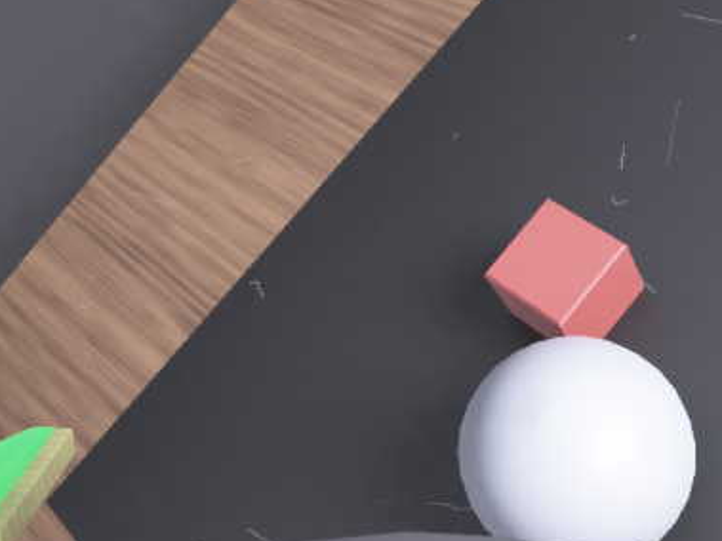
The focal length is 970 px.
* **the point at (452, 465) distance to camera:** 32.4 cm
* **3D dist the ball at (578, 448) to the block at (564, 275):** 7.3 cm
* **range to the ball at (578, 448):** 24.2 cm
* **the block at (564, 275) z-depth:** 30.0 cm
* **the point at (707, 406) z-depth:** 29.6 cm
